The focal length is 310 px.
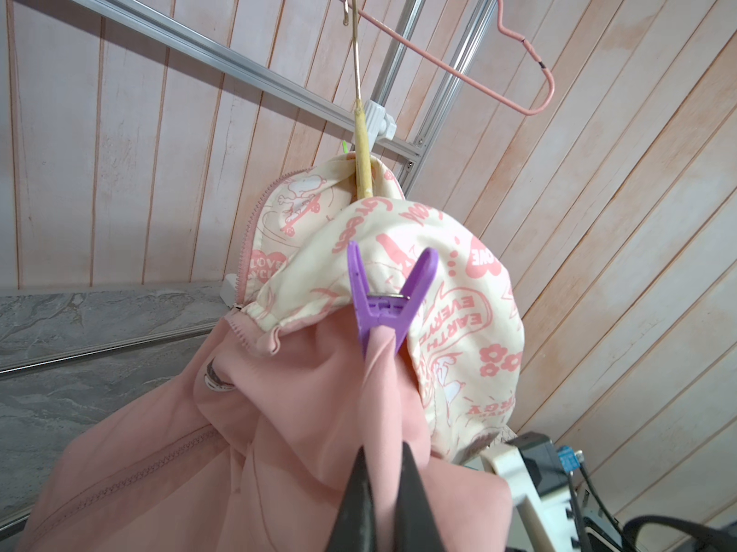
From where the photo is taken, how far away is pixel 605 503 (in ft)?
1.925

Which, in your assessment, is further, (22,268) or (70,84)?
(22,268)

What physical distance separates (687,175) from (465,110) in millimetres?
464

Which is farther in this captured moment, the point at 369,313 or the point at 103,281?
the point at 103,281

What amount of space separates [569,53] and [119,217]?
0.877 metres

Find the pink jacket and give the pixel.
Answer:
(241, 429)

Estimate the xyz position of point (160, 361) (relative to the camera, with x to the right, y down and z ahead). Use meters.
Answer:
(-0.290, 0.113, 0.454)

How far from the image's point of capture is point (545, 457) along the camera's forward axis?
204 millimetres

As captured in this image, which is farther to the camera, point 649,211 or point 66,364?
point 649,211

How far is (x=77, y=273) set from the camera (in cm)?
50.6

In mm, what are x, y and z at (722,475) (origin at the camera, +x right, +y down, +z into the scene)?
(600, 316, 476)

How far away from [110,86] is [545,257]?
0.783 meters

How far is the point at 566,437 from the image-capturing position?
24.89 inches

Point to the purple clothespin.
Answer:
(386, 306)

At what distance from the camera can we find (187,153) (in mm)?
529

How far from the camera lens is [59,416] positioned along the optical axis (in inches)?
14.00

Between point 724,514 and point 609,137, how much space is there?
0.653 m

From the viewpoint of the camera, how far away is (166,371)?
0.443 metres

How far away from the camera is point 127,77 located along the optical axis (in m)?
0.441
